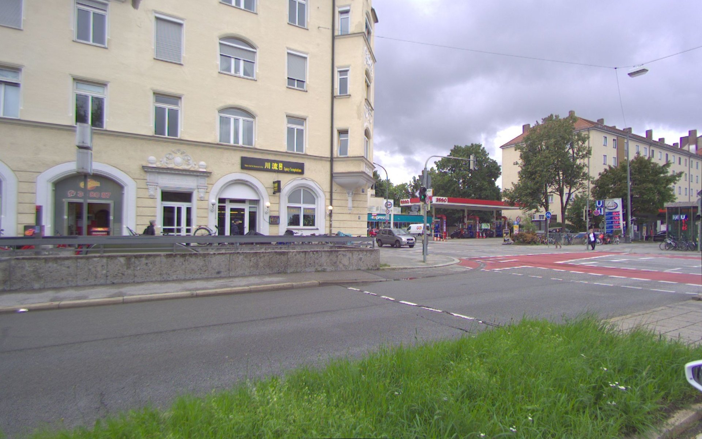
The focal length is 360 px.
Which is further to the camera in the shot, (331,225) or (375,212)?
(375,212)

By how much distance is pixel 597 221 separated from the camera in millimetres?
42933

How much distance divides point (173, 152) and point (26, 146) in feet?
17.4

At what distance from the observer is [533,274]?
11.7 metres

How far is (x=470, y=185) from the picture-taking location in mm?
73678

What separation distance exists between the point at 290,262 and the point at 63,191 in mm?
11280

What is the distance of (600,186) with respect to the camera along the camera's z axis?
46.7 m

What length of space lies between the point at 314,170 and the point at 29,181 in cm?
1258

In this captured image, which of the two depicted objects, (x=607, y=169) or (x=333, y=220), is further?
(x=607, y=169)

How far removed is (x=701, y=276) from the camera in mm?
11277

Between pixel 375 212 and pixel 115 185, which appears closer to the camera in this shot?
pixel 115 185

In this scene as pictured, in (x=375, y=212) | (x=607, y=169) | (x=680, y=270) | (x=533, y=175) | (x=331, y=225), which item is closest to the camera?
(x=680, y=270)

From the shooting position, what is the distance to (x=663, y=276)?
11029 mm

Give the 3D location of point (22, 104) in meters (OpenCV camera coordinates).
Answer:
(-13.21, -4.52, 14.35)

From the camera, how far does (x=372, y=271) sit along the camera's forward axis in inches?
464

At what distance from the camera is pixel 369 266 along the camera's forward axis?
12.7m

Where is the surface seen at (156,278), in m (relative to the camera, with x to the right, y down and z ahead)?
(-5.15, 1.41, 9.41)

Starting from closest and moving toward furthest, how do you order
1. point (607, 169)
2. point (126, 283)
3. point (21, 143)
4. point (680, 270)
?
point (126, 283), point (680, 270), point (21, 143), point (607, 169)

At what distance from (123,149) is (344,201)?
11504 millimetres

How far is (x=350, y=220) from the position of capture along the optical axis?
72.6 ft

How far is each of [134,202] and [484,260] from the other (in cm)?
1598

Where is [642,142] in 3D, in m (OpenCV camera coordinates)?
(51.18, -13.57, 63.80)

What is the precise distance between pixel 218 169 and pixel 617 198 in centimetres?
4378
